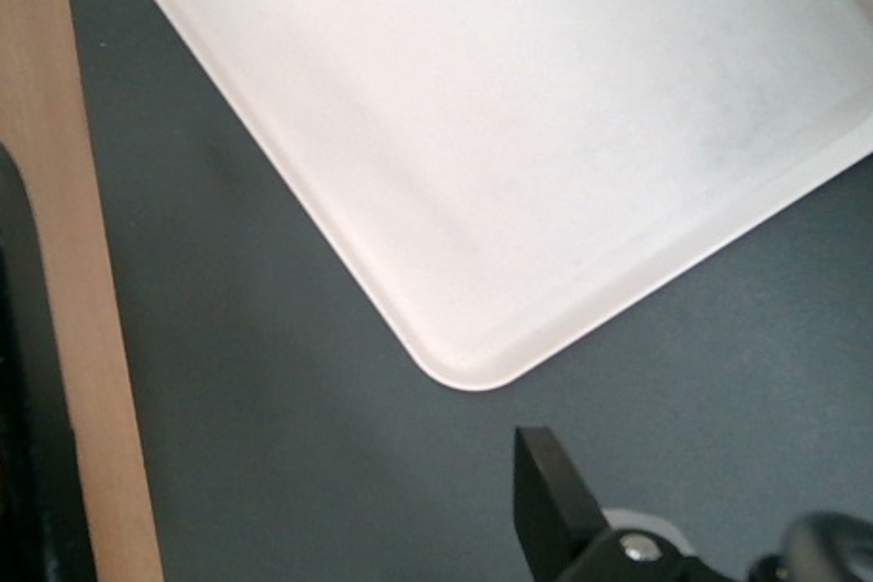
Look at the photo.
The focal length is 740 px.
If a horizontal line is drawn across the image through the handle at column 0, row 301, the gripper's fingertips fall below it.
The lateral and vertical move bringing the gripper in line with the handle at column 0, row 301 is 0.041 m left and 0.041 m up.
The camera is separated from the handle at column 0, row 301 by 0.112 m.
